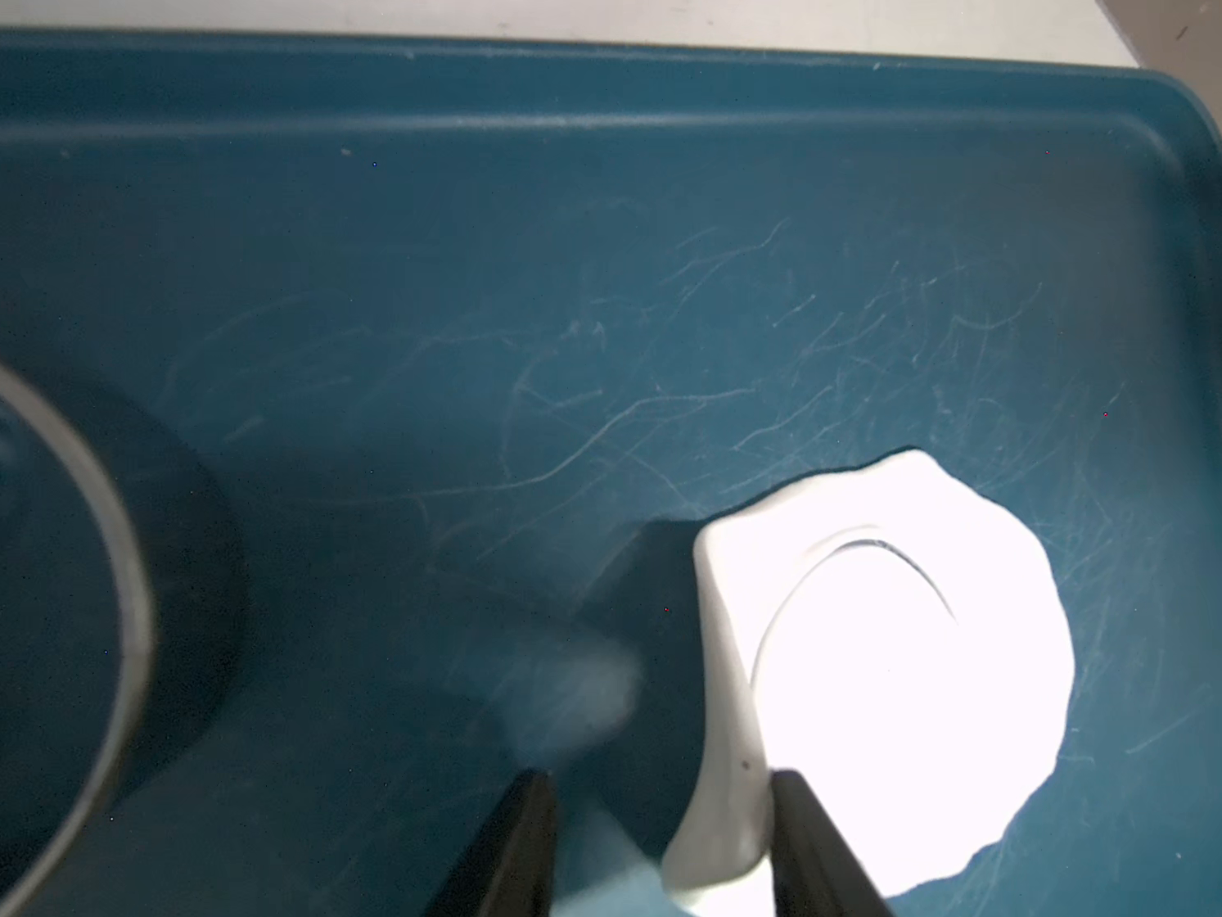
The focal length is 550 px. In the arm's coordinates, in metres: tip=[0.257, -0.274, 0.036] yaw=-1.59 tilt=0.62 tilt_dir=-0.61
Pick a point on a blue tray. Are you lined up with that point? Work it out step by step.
Blue tray: pixel (503, 301)
Spot straight below the gripper: (629, 742)
Offset right in the picture ≈ -0.026 m
Offset up in the picture ≈ 0.083 m
Picture right, in the arm's axes = (cos(yaw), sin(yaw)) = (cos(-1.59), sin(-1.59)) = (-0.019, -1.000)
Picture up, in the arm's axes = (-sin(yaw), cos(yaw)) = (1.000, -0.019)
Move = offset right × picture right + offset up × picture up = -0.026 × (-0.019, -1.000) + 0.083 × (1.000, -0.019) = (0.083, 0.024) m
Goal = tip + move = (0.257, -0.274) + (0.083, 0.024) = (0.340, -0.250) m
Distance to move = √(0.083² + 0.024²) = 0.086 m
Lined up (within 0.02 m)? 0.086 ≥ 0.02, so no
